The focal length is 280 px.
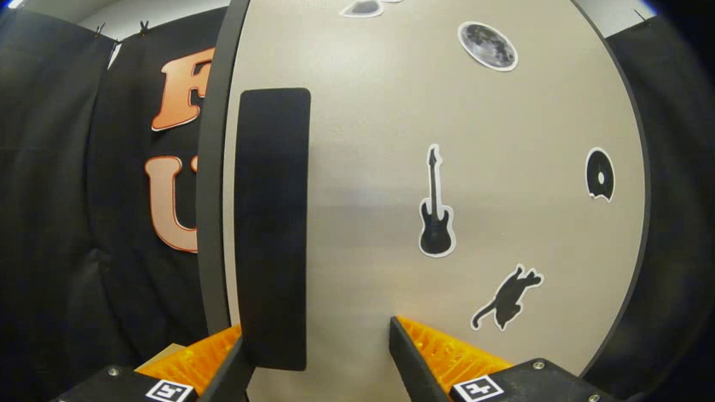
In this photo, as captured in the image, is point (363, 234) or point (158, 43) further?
point (158, 43)

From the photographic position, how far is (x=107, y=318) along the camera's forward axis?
1.609ft

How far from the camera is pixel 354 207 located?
0.512 ft

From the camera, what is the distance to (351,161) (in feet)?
0.514

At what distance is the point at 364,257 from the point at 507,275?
0.101m

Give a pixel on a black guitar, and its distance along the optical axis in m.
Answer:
(436, 205), 0.160 m

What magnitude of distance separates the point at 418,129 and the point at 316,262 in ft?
0.354

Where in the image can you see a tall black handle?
(272, 229)

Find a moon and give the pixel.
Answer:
(487, 46)

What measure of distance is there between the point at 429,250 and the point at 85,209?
891mm

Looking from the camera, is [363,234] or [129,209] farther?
[129,209]

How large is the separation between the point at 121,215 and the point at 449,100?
0.788m

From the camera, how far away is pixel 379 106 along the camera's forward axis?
15.9 centimetres

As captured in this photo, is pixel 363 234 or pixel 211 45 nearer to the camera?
pixel 363 234

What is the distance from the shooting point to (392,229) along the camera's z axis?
0.517 ft

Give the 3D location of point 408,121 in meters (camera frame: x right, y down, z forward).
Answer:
(0.032, -0.055, 0.160)

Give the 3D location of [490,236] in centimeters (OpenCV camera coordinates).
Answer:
(8.5, 2.5, 16.2)

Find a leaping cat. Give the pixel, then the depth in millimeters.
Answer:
(507,299), 163 millimeters

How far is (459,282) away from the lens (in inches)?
6.31

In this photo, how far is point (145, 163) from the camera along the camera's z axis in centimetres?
56.1

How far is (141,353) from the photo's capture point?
510 mm

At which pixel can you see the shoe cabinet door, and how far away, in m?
(452,148), 0.162 m
